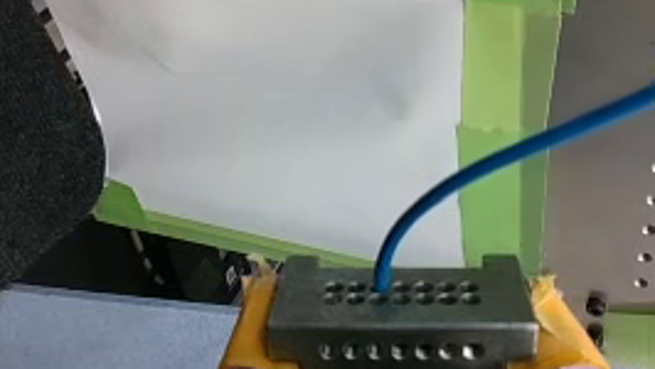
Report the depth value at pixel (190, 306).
48.7 cm
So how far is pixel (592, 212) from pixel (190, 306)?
26.5 cm
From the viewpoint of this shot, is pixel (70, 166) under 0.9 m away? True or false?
true
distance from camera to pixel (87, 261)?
81.0 cm
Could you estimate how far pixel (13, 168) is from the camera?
48.0 cm
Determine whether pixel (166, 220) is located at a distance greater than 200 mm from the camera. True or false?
true
